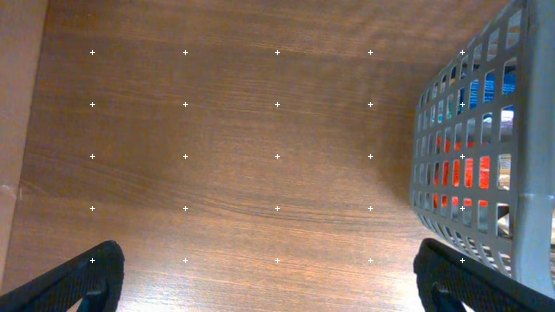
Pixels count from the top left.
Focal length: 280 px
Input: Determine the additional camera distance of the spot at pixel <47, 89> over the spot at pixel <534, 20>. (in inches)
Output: 12.3 inches
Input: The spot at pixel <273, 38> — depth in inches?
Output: 18.2 inches
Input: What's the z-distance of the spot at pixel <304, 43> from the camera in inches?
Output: 18.0 inches
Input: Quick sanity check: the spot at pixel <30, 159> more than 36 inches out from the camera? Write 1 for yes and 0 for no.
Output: 0
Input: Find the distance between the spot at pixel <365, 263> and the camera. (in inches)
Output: 16.8 inches
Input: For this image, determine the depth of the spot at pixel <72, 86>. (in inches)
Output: 18.8 inches
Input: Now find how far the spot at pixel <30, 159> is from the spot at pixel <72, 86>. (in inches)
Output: 5.6 inches
